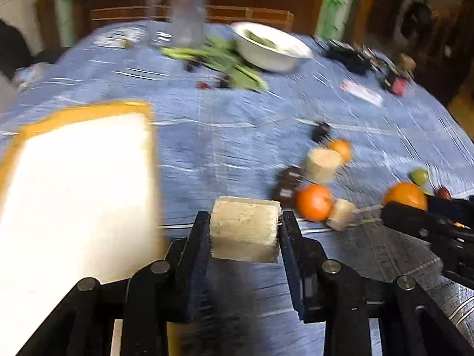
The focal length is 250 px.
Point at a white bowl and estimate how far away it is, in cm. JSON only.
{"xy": [284, 60], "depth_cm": 41.6}
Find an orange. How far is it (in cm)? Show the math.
Position in the image: (313, 199)
Edges: (296, 203), (333, 203)
Size in pixels = 333 − 296 = 37 px
Actual size ≈ 3.5 cm
Depth = focal length × actual size / size in pixels = 250 × 3.5 / 37 = 23.6 cm
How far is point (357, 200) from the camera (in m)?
0.256
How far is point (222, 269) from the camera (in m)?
0.187
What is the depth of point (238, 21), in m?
1.043
